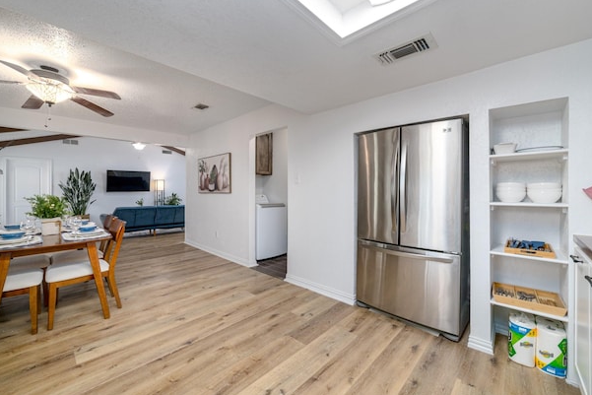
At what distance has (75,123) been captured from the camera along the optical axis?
4.13 meters

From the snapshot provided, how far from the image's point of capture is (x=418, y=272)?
7.13ft

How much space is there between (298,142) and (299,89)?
100cm

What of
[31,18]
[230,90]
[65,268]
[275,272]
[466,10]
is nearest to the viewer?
[466,10]

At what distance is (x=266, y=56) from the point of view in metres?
1.73

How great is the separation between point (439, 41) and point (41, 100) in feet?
12.6

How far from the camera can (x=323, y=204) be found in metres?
2.97

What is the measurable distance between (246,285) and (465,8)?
324 centimetres

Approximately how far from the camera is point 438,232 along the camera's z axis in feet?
6.80

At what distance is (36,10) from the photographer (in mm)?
1316

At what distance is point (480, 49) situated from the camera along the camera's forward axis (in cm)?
166

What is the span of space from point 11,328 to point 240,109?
3.37 m

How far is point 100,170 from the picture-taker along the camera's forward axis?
7.52 m

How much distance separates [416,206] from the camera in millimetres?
2180

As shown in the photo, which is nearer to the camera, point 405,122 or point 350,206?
point 405,122

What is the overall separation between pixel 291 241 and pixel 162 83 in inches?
96.8

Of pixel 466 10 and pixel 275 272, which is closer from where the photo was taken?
pixel 466 10

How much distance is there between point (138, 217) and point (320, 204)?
543 cm

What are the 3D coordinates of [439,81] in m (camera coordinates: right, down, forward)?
(1.24, -1.00, 2.11)

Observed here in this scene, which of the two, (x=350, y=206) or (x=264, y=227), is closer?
(x=350, y=206)

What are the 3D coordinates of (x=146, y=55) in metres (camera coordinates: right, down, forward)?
(-1.07, -1.01, 1.74)

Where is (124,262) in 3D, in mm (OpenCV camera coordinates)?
(-2901, 1095, 4189)

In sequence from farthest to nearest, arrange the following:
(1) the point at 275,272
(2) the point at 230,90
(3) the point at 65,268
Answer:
(1) the point at 275,272, (2) the point at 230,90, (3) the point at 65,268
